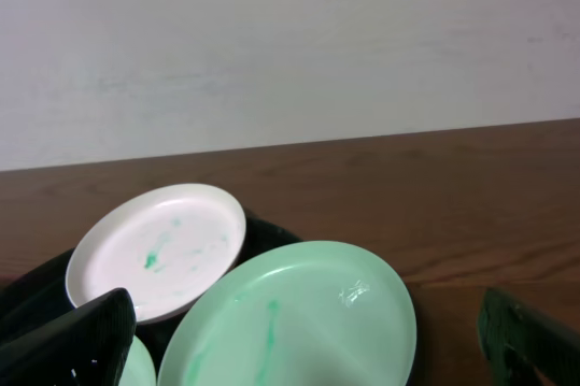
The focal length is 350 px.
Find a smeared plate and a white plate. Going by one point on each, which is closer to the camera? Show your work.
Smeared plate: at (301, 322), depth: about 27.1 cm
White plate: at (158, 249), depth: about 37.4 cm
Compare the depths: 27.1 < 37.4
Closer: smeared plate
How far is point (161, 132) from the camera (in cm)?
63.2
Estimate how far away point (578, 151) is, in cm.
46.4
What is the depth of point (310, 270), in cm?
30.4
